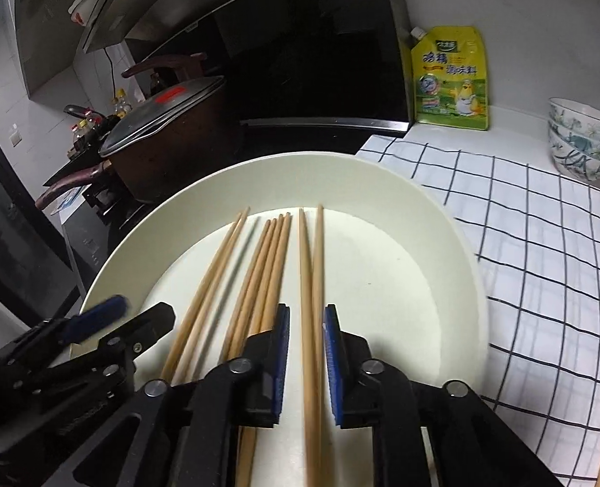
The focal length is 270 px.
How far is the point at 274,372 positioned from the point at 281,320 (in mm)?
30

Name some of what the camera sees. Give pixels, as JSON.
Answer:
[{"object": "checked cloth", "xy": [548, 238]}]

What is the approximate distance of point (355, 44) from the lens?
0.33 meters

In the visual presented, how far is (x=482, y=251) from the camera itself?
0.665ft

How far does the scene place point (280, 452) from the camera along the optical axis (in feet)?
0.41

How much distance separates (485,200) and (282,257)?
21.7 centimetres

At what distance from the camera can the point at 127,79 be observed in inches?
29.92

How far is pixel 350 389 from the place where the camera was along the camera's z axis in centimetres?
7.2

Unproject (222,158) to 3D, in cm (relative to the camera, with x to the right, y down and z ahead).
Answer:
(-9.3, -10.2, 30.7)

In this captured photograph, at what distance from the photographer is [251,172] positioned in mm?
253

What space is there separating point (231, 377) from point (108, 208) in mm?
660

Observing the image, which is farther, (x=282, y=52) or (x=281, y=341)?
(x=282, y=52)

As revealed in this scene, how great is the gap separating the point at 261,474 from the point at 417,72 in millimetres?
521

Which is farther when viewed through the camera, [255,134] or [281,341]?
[255,134]

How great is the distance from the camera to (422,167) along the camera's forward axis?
0.30 m

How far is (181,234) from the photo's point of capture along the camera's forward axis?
26.4cm

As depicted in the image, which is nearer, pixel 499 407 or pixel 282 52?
pixel 499 407

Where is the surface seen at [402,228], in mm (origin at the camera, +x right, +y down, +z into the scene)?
(76, -12, 193)
